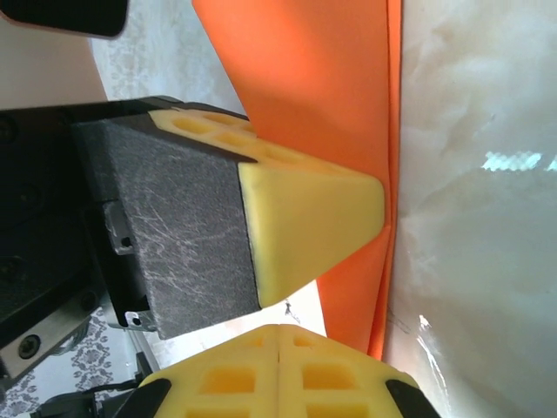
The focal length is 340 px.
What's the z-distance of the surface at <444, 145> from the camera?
8.1 cm
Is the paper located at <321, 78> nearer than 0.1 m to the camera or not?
yes
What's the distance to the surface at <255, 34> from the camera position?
8.2 cm
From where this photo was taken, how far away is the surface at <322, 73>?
8.5 cm
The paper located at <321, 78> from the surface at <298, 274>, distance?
4.9 cm
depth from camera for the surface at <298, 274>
8.4 cm
